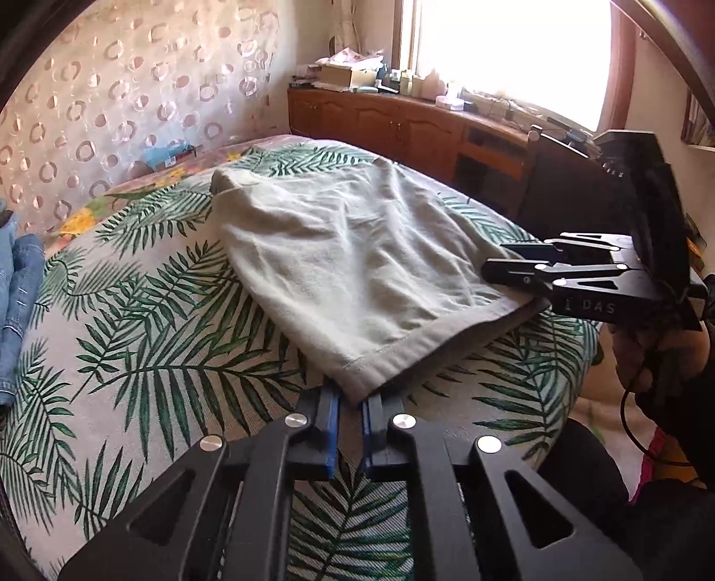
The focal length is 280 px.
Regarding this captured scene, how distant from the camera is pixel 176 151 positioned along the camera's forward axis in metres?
1.34

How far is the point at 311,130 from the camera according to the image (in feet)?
5.64

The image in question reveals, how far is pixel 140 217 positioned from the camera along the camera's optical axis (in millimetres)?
253

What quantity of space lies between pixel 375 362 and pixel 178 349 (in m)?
0.12

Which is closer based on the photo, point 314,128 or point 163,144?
point 163,144

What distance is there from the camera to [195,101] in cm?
127.4

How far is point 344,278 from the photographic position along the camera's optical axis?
6.53 inches

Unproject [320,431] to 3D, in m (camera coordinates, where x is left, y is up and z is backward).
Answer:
(0.009, -0.040, -0.078)

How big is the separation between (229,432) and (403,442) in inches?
3.53

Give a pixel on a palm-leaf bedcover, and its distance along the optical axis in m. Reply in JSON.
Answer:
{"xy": [157, 335], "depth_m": 0.149}

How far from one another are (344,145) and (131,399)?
440 millimetres

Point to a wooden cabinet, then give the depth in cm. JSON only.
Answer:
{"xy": [402, 121], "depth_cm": 119.4}

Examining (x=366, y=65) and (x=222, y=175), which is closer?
(x=222, y=175)

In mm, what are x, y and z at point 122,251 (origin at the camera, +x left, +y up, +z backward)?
(235, 51, -208)

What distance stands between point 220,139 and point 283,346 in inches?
80.01

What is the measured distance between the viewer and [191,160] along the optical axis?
1.08 meters

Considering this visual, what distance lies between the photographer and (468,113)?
41.33 inches

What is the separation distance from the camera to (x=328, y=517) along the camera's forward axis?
0.303 feet
